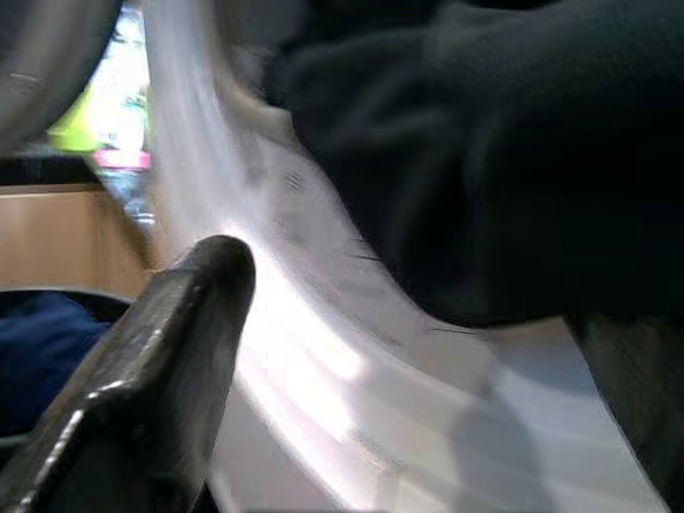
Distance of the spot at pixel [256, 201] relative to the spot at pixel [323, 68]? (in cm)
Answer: 9.6 centimeters
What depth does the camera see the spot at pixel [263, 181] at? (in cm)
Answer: 21.9 centimeters
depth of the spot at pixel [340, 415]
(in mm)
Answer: 165 millimeters
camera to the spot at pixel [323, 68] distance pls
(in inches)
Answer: 5.6 inches
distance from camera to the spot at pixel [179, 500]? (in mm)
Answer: 69 millimeters
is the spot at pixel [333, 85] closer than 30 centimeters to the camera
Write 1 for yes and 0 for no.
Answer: 1
